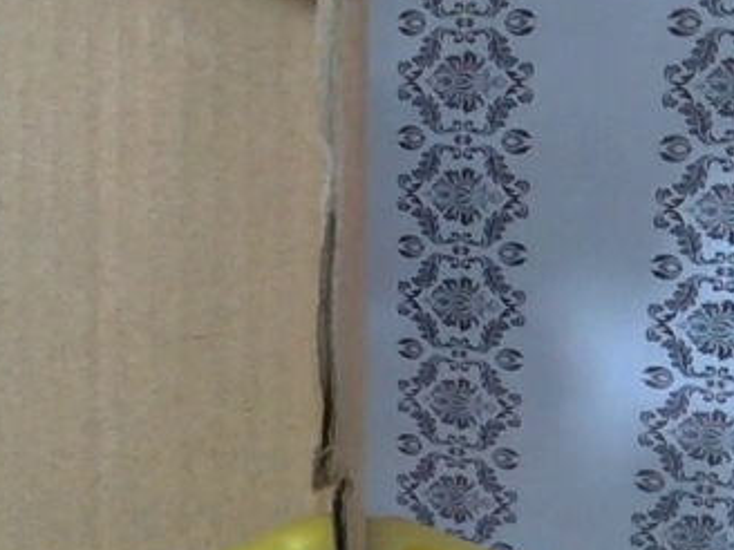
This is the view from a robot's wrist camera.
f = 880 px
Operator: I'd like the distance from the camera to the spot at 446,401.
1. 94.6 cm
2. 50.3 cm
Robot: 2.
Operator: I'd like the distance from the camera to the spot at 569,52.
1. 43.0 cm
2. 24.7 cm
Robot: 1.
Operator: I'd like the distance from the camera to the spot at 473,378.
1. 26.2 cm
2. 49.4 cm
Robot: 2.
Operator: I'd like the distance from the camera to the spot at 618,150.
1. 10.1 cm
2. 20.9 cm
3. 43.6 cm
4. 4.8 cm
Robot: 3.
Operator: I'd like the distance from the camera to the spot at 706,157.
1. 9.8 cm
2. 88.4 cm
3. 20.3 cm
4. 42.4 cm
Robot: 4.
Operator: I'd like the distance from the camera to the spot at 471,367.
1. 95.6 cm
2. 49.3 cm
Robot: 2.
